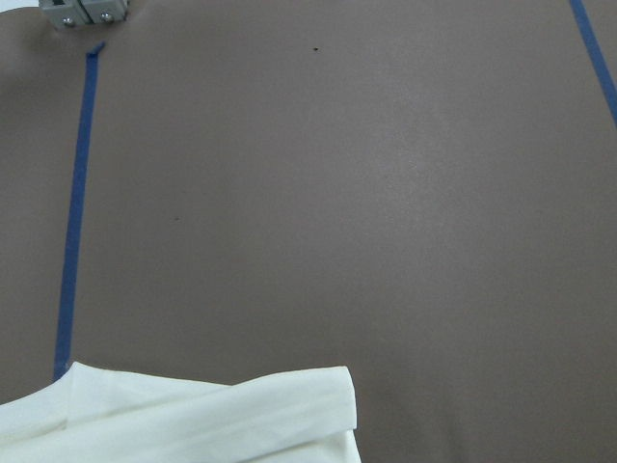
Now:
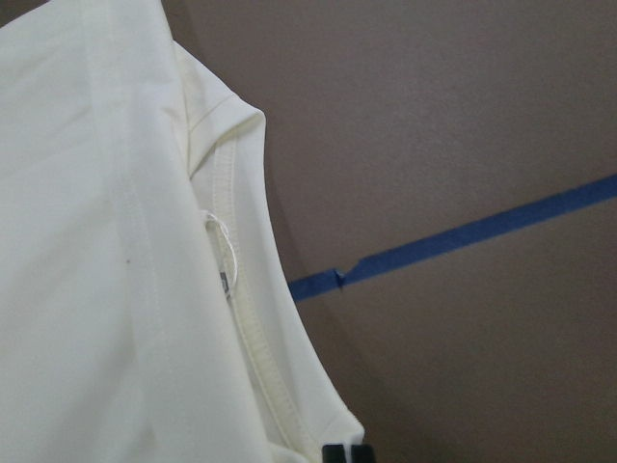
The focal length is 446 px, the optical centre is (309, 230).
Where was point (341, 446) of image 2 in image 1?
out of view
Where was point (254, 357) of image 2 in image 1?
out of view
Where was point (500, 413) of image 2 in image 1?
out of view
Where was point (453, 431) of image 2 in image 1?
out of view
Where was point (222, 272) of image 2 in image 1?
out of view
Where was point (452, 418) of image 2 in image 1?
out of view
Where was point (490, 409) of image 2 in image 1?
out of view
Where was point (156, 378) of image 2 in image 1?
out of view
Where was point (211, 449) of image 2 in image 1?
out of view
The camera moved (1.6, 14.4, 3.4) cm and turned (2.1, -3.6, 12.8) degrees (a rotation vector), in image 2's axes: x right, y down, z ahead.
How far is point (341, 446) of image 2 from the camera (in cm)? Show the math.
In image 1: out of view, so can't triangulate
Depth ≈ 13.9 cm
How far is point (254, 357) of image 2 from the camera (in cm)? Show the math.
In image 1: out of view, so can't triangulate
Depth ≈ 19.1 cm
